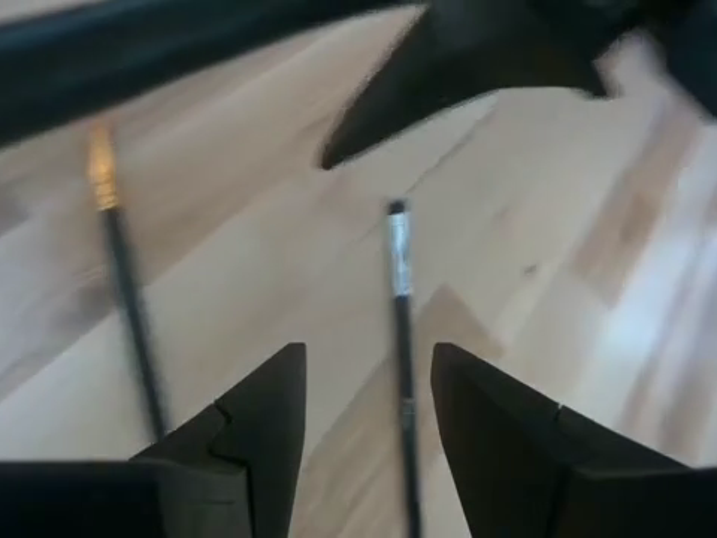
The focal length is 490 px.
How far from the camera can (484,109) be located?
0.956ft

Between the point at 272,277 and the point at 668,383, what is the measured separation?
0.245 metres

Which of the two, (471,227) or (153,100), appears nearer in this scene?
(153,100)

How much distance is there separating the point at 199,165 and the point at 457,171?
0.138 m

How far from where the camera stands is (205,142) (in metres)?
0.202

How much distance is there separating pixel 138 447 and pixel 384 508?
0.096 m

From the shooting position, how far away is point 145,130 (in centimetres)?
19.2

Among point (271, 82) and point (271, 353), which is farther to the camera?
point (271, 82)

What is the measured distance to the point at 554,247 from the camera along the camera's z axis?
282mm

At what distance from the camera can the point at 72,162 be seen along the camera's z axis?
0.573ft

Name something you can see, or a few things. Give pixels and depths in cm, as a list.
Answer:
- table [571,254]: 28.6 cm
- silver-ferruled paintbrush [402,359]: 21.4 cm

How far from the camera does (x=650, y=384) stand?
28.3 cm

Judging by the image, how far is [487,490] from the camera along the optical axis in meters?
0.080

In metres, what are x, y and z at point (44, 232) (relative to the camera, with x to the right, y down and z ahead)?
(-0.110, -0.013, 0.163)

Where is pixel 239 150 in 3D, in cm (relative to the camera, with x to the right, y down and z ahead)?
(-5.2, -5.2, 20.9)

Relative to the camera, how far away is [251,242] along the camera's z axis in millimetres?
198

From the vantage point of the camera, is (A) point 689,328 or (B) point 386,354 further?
(A) point 689,328

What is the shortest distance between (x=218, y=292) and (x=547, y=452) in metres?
0.146
